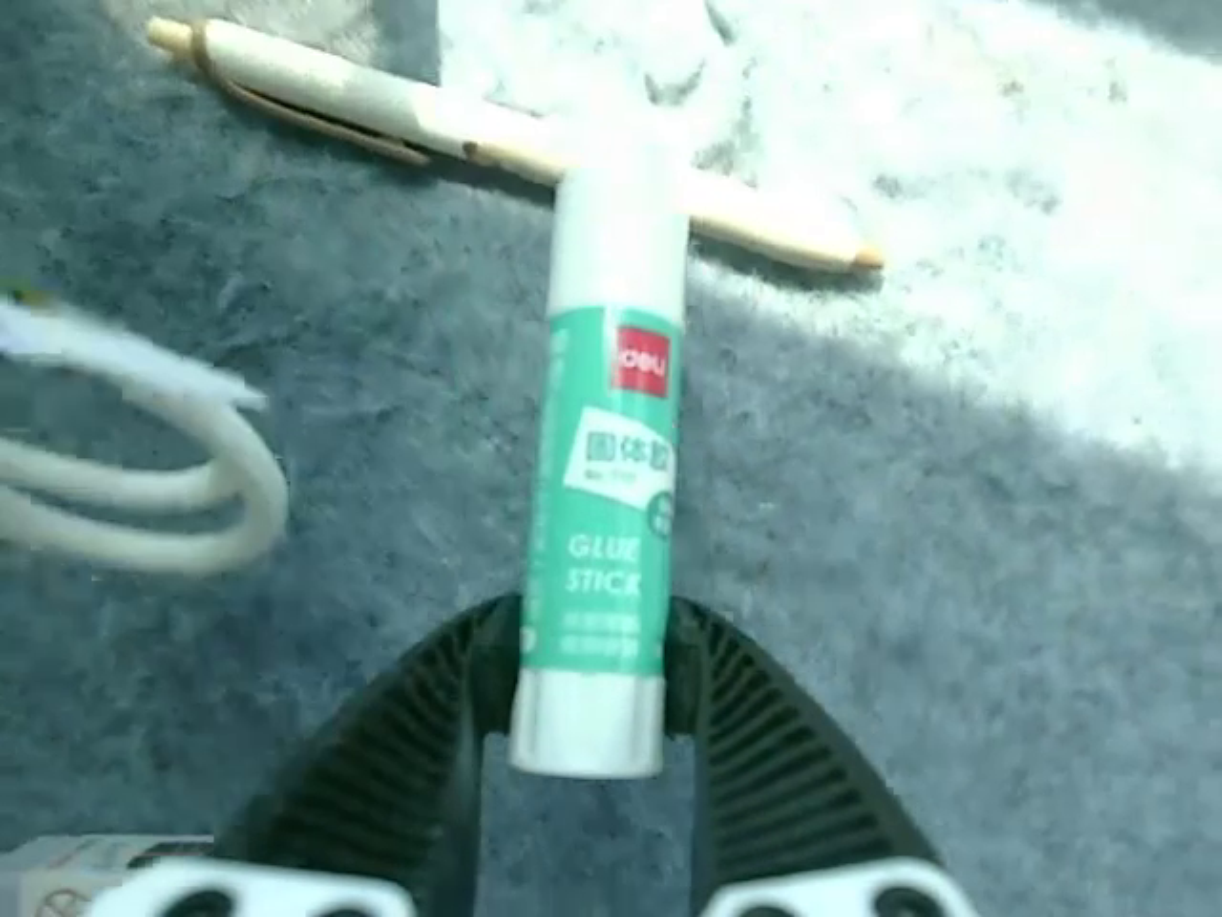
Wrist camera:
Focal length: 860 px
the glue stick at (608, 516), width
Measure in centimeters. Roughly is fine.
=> 2
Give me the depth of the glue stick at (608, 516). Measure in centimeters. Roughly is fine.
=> 12
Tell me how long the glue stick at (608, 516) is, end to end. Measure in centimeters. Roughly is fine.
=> 9
